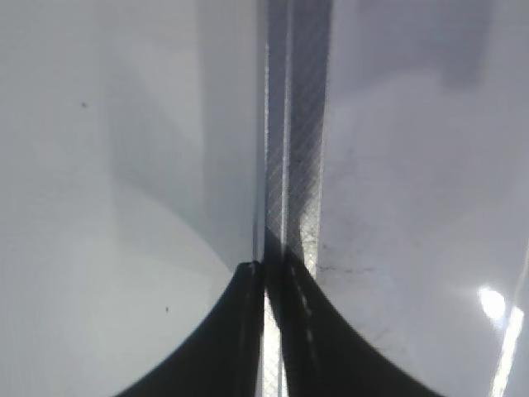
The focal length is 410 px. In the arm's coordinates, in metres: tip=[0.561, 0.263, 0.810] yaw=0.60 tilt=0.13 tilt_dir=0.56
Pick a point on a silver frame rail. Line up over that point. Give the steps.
Silver frame rail: pixel (289, 165)
Going straight down, the gripper lands at: (269, 287)
Offset right in the picture ~ 0.005 m
Offset up in the picture ~ 0.040 m
Picture right, in the arm's axes = (cos(yaw), sin(yaw)) = (cos(0.60), sin(0.60)) = (0.825, 0.565)
Picture up, in the arm's axes = (-sin(yaw), cos(yaw)) = (-0.565, 0.825)
Move = offset right * picture right + offset up * picture up = 0.005 * (0.825, 0.565) + 0.040 * (-0.565, 0.825) = (-0.018, 0.036) m
Target = tip + move = (0.561, 0.263) + (-0.018, 0.036) = (0.543, 0.299) m
Length of the move = sqrt((-0.018)**2 + 0.036**2) = 0.040 m
Lined up before the move (within 0.02 m)? 0.040 >= 0.02, so no
